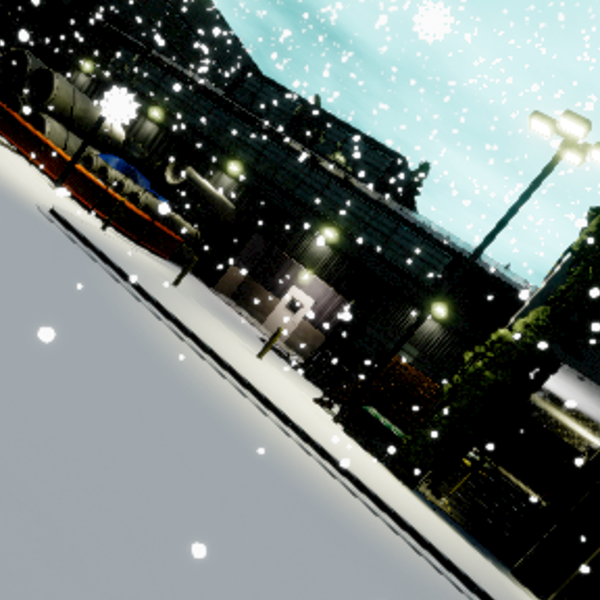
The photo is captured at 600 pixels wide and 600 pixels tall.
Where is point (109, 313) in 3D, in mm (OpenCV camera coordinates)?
(-3982, 279, 13371)

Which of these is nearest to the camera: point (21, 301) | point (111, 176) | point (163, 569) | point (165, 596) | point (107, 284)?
point (165, 596)

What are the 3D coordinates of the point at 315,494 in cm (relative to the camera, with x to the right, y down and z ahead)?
(22, 355, 1207)

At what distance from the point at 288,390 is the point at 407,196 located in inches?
812

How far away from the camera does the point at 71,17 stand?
138 feet

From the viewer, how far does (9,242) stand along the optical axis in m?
12.7

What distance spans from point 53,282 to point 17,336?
4206mm

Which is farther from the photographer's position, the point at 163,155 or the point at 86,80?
the point at 86,80

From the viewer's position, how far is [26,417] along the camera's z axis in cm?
642

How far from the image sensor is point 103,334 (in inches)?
455

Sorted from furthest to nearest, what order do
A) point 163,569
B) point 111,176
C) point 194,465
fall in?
1. point 111,176
2. point 194,465
3. point 163,569

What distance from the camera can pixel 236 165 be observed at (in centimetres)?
3346

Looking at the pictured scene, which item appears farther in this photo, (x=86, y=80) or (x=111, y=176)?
(x=86, y=80)

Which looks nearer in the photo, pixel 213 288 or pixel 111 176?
pixel 111 176

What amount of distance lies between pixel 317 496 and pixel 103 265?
909 cm

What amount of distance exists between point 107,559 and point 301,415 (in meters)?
11.8

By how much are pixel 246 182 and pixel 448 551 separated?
22.4 m

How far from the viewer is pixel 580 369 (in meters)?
18.2

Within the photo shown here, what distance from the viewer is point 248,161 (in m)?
33.6

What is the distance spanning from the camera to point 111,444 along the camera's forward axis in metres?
7.41

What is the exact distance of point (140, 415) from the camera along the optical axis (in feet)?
29.8

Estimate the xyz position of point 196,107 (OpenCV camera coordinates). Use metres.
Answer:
(-5.58, -9.87, 35.24)

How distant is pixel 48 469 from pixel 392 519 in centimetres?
1002
